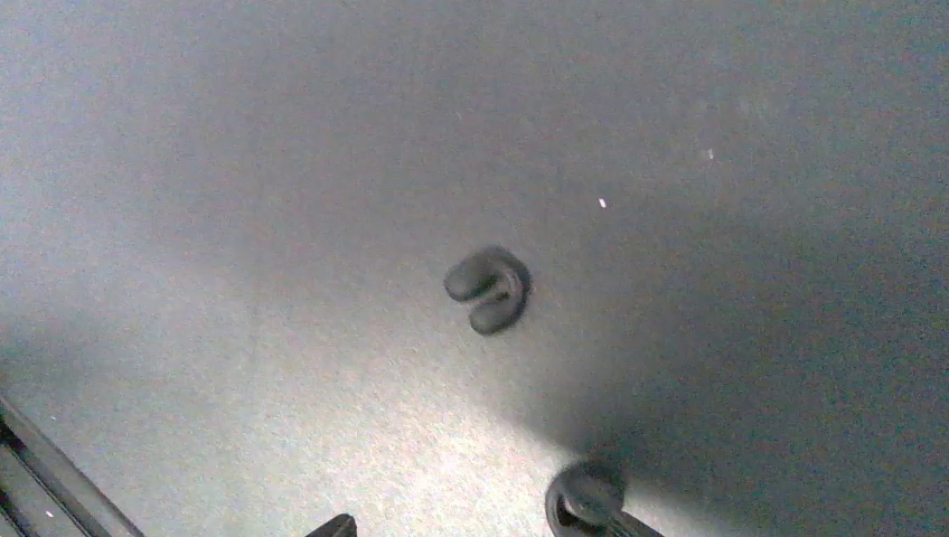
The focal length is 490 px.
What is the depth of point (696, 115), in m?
0.148
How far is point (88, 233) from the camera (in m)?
0.268
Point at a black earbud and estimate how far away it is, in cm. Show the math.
Position in the image: (489, 276)
Endpoints: (469, 256), (515, 320)
Apparent span = sqrt((515 - 469)^2 + (320 - 256)^2) = 79 px
True span ≈ 2.6 cm
Depth = focal length * true span / apparent span = 490 * 2.6 / 79 = 16.1 cm
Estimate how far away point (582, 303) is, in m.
0.154
